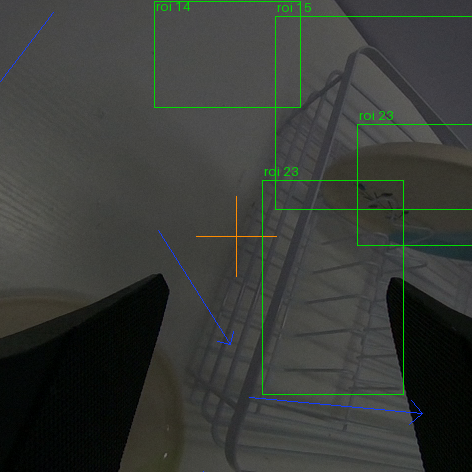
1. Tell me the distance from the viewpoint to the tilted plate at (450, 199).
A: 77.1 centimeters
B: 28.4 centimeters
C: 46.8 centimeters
B
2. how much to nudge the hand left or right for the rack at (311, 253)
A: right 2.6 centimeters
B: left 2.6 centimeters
A
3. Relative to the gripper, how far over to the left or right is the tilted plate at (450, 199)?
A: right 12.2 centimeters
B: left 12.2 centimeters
A
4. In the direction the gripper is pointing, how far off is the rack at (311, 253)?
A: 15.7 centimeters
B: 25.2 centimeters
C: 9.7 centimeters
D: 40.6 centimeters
A
